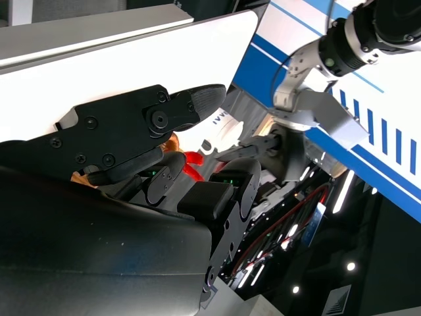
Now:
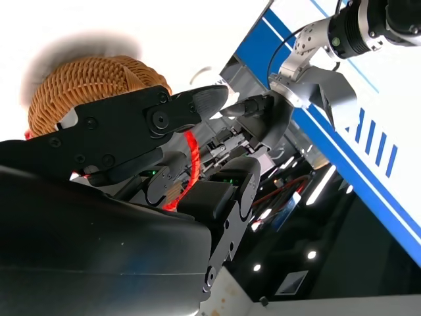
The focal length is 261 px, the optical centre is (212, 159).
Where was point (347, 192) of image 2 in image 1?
[372, 193]
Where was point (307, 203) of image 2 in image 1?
[333, 212]
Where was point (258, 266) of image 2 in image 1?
[297, 287]
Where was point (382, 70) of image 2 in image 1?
[381, 69]
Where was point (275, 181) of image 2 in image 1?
[295, 194]
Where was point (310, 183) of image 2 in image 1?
[332, 190]
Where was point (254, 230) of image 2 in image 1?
[284, 249]
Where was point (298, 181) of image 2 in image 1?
[319, 190]
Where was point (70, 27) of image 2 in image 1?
[72, 101]
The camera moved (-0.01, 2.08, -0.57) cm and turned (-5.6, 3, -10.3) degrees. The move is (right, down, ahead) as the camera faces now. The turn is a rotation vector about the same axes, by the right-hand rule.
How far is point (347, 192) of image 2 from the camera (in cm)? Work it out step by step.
In image 1: (372, 193)
Lens distortion: small
Without the rotation = (372, 193) rotated by (5.6, -3, 10.3) degrees = (346, 192)
Shift in x = 346 - 347 = -1 px, too small to triangulate
Estimated depth ≈ 430.7 cm
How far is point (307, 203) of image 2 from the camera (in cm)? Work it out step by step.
In image 1: (333, 212)
Lens distortion: small
Without the rotation = (333, 212) rotated by (5.6, -3, 10.3) degrees = (306, 204)
Shift in x = 306 - 307 = -1 px, too small to triangulate
Estimated depth ≈ 482.1 cm
